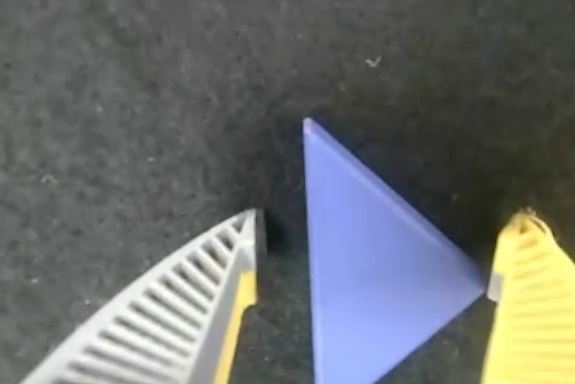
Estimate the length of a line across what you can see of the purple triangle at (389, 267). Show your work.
Real span ≈ 3.3 cm
Edge pixels: (310, 271), (474, 263)
Apparent span = √((474 - 310)² + (271 - 263)²) = 164 px
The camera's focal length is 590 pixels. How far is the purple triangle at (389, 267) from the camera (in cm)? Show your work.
Depth = focal length · real span / apparent span = 590 · 3.3 / 164 = 11.9 cm
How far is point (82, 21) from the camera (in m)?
0.104
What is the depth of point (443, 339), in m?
0.128
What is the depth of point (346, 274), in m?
0.115
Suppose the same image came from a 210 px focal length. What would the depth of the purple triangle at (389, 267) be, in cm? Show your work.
Depth = focal length · real span / apparent span = 210 · 3.3 / 164 = 4.2 cm
